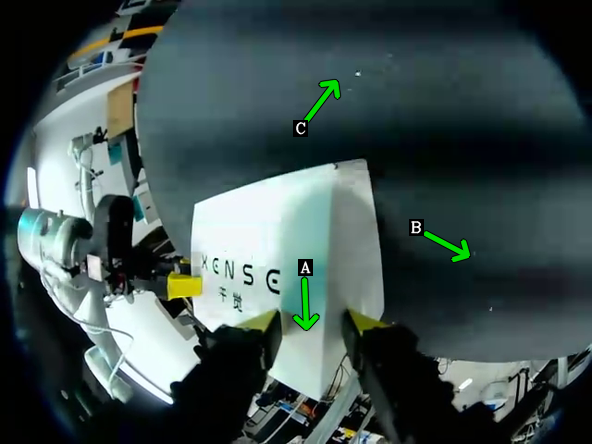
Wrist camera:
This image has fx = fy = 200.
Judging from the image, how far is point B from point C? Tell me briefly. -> Point B and point C are 15.2cm apart.
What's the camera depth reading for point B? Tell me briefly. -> Along the camera's viewing axis, point B is 10.4cm out.
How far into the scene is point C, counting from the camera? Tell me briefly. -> Point C sits 10.0cm from the camera.
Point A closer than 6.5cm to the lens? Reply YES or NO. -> NO
